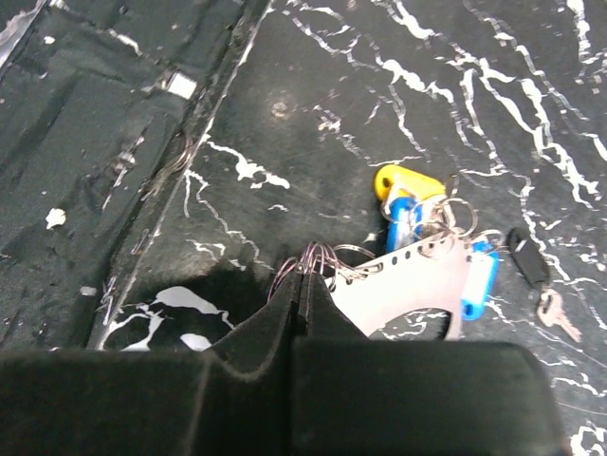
> Could you check which is nearer to the camera, pixel (112, 187) or pixel (345, 195)? Reply in plain English.
Between pixel (345, 195) and pixel (112, 187), the nearer to the camera turns out to be pixel (112, 187).
> How far back from the lens is pixel (462, 167)? Answer in metres. Reply in plain English.
The picture puts pixel (462, 167) at a depth of 0.250 m.
> Distance between pixel (18, 297) and pixel (112, 187) please
Answer in metres. Reply in plain English.
The distance from pixel (18, 297) to pixel (112, 187) is 0.052 m.
> Less than 0.4 m between the lens and pixel (62, 223)?
yes
